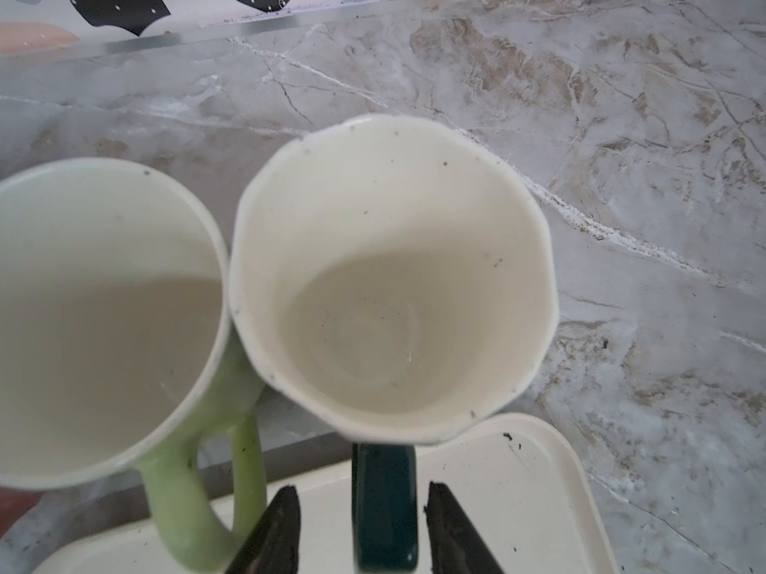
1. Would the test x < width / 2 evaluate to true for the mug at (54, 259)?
yes
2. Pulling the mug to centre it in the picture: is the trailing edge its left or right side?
left
